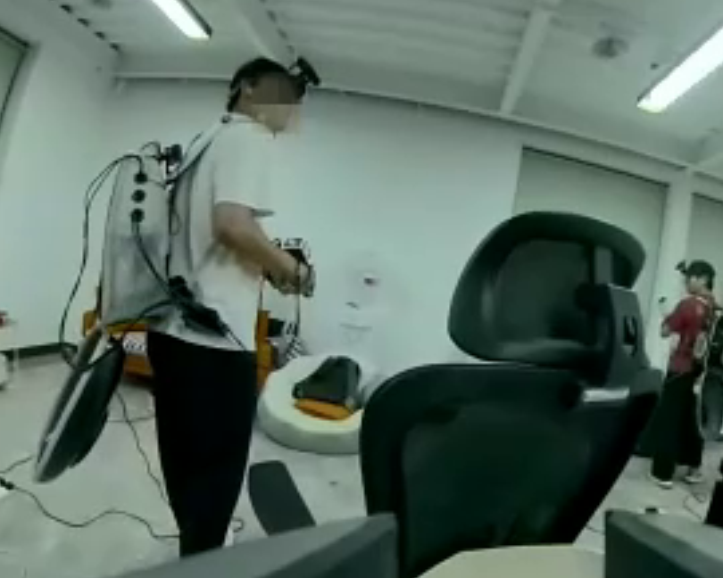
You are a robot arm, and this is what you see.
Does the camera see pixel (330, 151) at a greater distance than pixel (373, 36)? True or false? True
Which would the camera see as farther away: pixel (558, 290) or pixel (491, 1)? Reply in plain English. For pixel (558, 290) versus pixel (491, 1), the deeper object is pixel (491, 1).
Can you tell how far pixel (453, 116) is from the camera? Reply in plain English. The camera's distance to pixel (453, 116) comes out to 3.42 m.
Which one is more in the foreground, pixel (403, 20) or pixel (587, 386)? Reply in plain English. Of pixel (403, 20) and pixel (587, 386), the shallower in depth is pixel (587, 386).
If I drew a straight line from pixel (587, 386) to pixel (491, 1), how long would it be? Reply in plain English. Pixel (587, 386) and pixel (491, 1) sit about 2.61 m from each other.
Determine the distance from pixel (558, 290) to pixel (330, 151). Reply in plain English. The actual distance between pixel (558, 290) and pixel (330, 151) is close to 3.40 m.
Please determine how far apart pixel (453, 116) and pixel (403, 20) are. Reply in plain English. The straight-line distance between pixel (453, 116) and pixel (403, 20) is 1.05 m.
